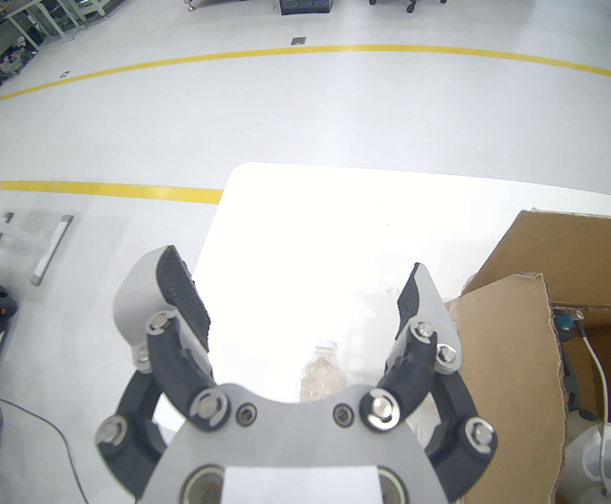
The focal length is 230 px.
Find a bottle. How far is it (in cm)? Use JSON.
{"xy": [323, 378], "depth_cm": 37.3}
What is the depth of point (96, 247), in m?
1.316
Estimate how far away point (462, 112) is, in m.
1.308
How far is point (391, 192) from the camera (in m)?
0.494
